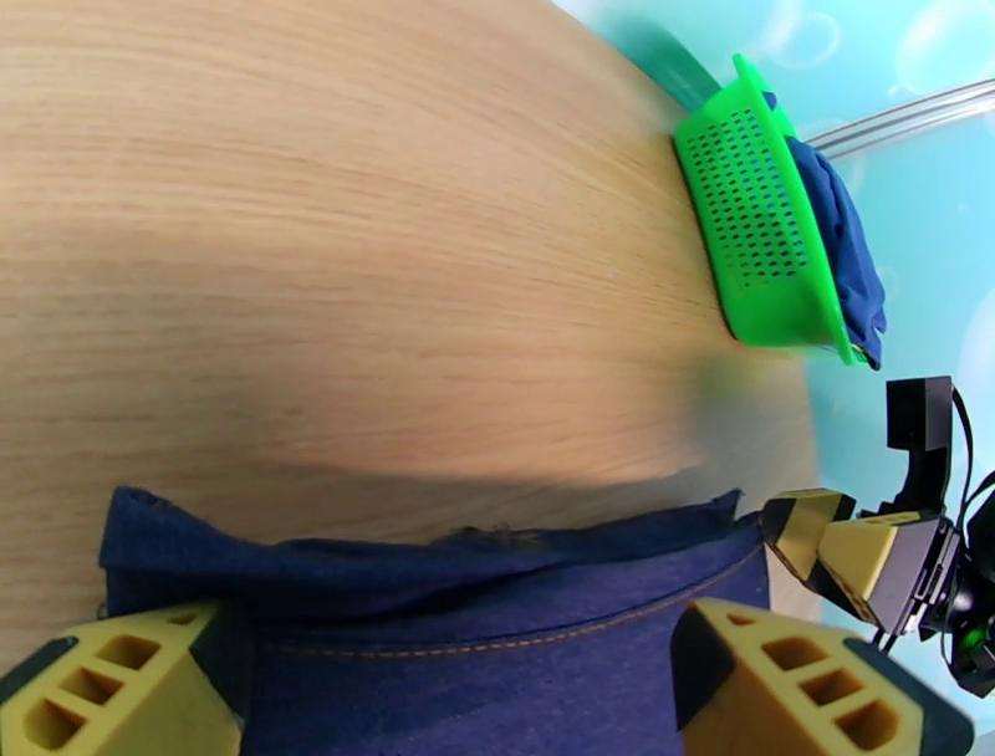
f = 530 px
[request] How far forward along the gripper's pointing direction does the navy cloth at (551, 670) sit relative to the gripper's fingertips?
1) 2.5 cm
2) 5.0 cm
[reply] 1
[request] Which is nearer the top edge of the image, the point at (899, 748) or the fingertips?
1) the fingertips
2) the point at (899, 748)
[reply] 1
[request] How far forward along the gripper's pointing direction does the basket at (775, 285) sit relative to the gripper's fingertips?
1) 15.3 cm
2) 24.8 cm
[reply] 2
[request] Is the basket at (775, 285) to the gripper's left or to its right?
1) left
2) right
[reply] 2
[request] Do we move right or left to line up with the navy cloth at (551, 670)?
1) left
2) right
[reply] 2
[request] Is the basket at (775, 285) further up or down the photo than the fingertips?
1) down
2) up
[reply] 2
